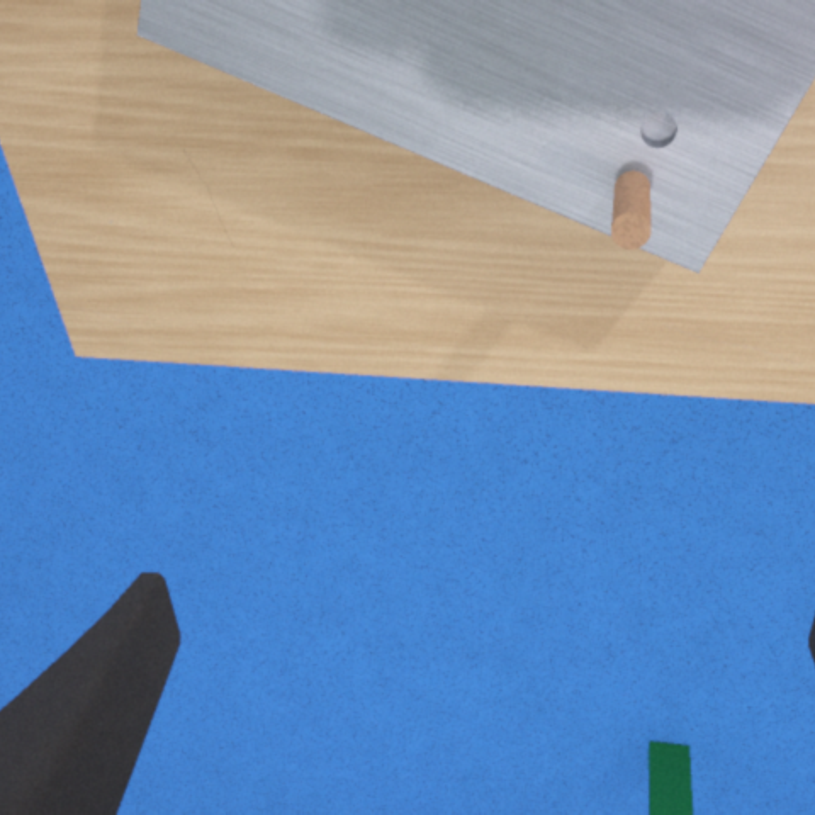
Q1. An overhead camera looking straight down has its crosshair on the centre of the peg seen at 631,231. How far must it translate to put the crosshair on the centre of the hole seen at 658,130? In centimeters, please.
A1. 2

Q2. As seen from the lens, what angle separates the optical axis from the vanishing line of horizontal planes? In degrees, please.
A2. 52

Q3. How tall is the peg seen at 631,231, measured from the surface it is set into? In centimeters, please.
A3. 4

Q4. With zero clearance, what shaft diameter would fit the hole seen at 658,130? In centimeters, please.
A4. 1

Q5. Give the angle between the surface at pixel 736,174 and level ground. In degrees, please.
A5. 0

